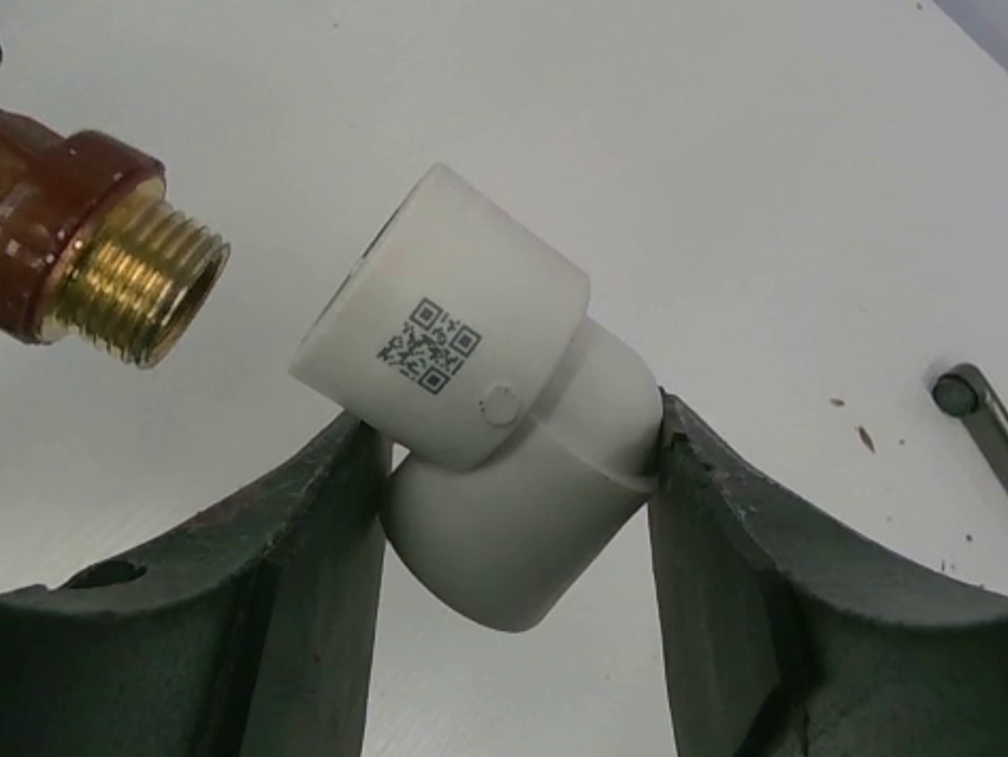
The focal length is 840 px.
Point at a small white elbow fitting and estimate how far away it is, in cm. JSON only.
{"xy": [457, 340], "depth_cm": 10.8}
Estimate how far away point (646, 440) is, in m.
0.125
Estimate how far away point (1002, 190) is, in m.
0.551
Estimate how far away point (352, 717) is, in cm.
10.9
